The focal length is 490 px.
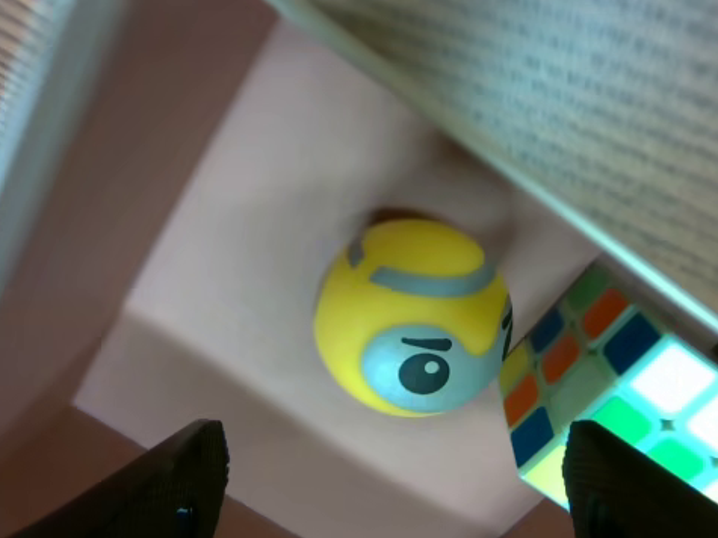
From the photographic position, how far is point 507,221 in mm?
166

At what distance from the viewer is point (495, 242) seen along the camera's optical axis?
17.0 cm

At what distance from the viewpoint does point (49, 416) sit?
201mm

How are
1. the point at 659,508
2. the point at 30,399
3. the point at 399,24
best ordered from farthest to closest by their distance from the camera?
the point at 30,399, the point at 399,24, the point at 659,508

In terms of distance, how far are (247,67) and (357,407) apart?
0.436 ft

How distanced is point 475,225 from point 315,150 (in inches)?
2.39

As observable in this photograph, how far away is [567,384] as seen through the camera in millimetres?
139

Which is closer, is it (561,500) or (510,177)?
(561,500)

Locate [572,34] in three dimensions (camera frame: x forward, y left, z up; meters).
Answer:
(0.144, -0.065, 0.071)

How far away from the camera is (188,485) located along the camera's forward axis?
0.268ft

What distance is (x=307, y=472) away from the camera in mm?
216

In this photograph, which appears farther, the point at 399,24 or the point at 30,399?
the point at 30,399

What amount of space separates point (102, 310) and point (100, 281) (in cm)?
2.4

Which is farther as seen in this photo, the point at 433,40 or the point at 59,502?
the point at 59,502

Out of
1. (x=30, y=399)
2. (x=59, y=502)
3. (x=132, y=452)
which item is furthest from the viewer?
(x=132, y=452)

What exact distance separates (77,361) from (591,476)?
183 mm

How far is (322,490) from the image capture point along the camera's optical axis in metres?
0.218

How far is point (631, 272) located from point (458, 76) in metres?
0.090

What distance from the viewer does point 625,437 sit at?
123 millimetres

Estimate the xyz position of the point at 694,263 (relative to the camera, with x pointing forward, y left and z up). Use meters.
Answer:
(0.162, -0.116, 0.002)

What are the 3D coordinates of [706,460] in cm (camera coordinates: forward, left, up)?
(12.1, -9.0, -5.0)

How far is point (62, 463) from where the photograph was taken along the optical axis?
0.201 meters

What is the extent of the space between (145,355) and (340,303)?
116 millimetres
